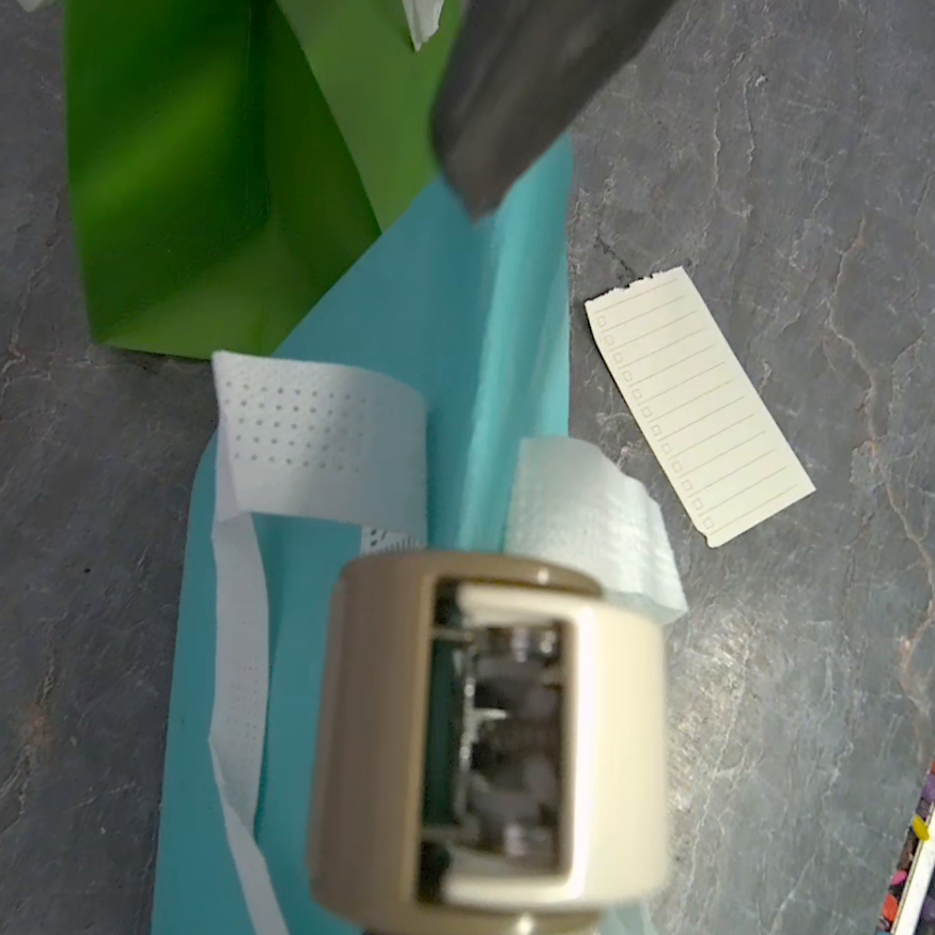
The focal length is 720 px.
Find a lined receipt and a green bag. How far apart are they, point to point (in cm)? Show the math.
Lined receipt: at (714, 436), depth ≈ 37.1 cm
Green bag: at (251, 75), depth ≈ 23.1 cm
Difference in the image plane ≈ 22.9 cm
Depth difference = 37.1 - 23.1 = 14.0 cm
Straight-line distance = √(difference in the image plane² + depth difference²) = √(22.9² + 14.0²) = 26.8 cm
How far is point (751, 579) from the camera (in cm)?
35.2
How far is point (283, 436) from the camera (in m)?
0.116
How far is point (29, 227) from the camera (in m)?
0.346
